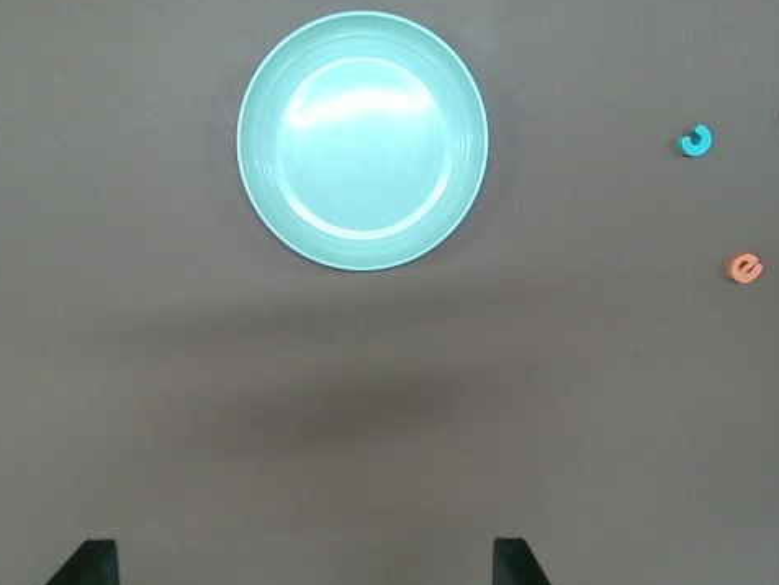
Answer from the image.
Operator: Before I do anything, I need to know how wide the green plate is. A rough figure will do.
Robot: 196mm
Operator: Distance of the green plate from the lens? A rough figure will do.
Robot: 514mm
